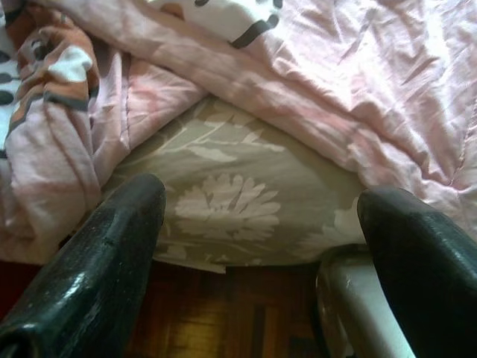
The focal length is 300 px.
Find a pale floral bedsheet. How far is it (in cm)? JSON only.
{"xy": [254, 198], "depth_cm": 29.1}
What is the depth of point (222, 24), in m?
0.270
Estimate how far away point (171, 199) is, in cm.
30.5
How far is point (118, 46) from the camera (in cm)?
29.4
